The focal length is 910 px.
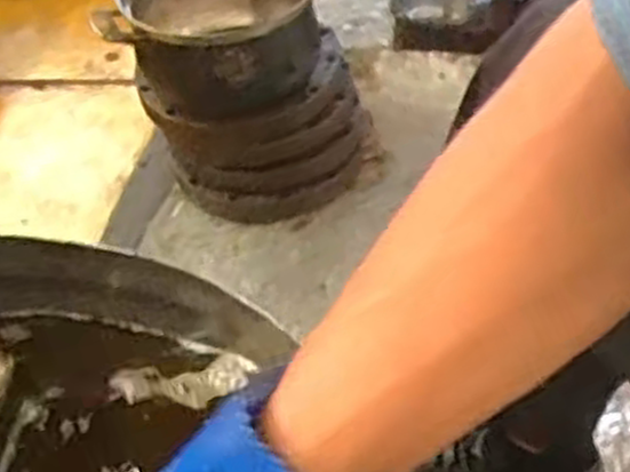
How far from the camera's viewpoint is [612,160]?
292 millimetres

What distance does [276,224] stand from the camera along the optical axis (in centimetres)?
122.6

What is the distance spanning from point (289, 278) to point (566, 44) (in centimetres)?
87.7

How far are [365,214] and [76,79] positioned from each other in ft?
2.18

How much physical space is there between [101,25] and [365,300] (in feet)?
2.77

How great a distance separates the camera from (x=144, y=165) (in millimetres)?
1385

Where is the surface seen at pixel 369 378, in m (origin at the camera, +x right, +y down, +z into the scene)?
(0.020, 0.051, 0.326)

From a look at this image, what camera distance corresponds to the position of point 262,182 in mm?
1195

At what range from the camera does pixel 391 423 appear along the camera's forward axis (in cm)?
32.8

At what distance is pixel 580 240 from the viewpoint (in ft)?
0.99

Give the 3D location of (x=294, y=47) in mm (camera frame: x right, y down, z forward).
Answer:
(-24, -233, 1132)

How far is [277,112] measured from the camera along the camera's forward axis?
3.740ft

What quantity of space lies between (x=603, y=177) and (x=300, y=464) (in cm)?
14.6

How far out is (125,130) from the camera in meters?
1.50

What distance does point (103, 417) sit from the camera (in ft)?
2.01

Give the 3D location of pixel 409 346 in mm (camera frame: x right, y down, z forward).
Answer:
(34, 39, 319)

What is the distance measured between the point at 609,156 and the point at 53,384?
0.44 metres

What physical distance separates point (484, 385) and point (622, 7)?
0.460 ft
